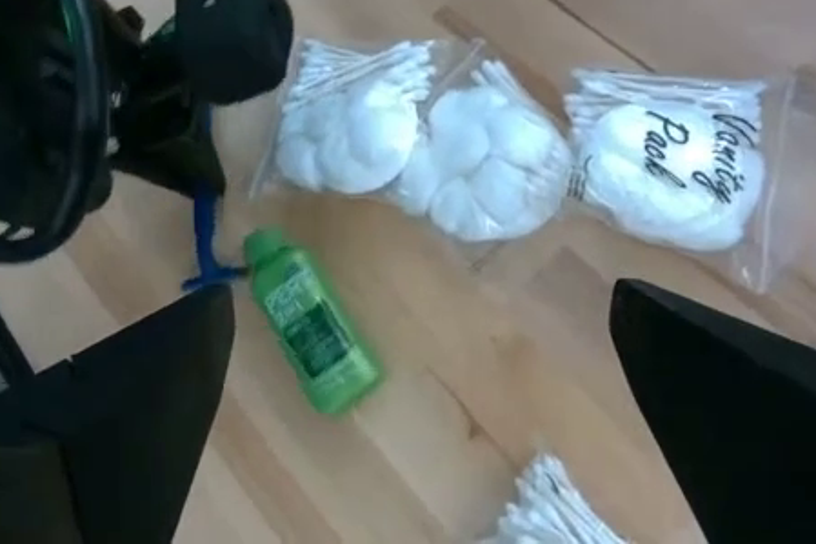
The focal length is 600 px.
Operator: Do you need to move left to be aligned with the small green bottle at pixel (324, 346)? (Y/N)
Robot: Y
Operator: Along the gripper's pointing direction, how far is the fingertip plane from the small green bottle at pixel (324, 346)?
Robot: 0.145 m from the fingertips.
